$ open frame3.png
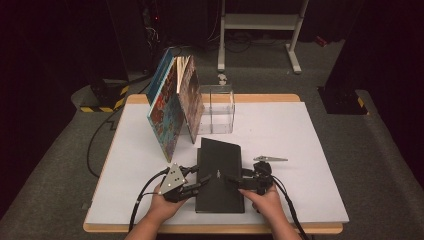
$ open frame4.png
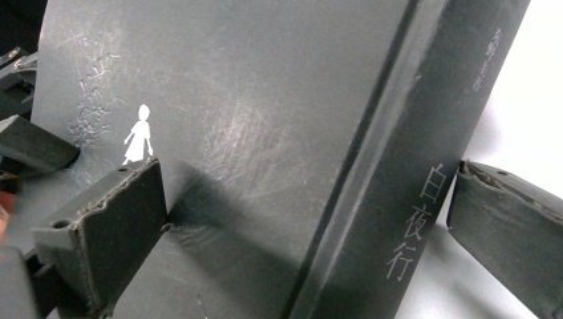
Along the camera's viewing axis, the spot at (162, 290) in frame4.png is 8.0cm out.
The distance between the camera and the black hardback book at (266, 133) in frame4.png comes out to 8.0cm.
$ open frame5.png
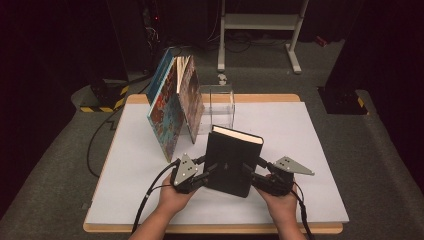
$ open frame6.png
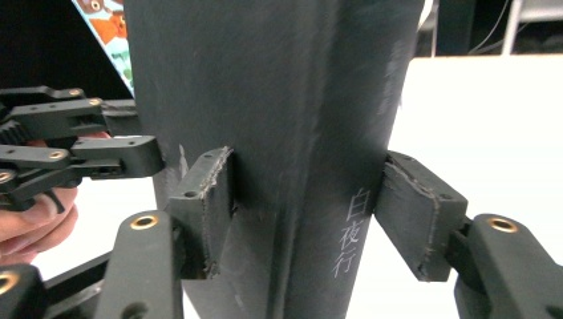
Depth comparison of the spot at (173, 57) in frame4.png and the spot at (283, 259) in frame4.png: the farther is the spot at (173, 57) in frame4.png.
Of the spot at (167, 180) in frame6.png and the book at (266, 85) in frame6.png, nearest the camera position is the book at (266, 85) in frame6.png.
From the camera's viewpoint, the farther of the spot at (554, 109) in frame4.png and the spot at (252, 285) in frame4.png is the spot at (554, 109) in frame4.png.
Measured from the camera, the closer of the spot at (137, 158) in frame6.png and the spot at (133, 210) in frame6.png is the spot at (137, 158) in frame6.png.
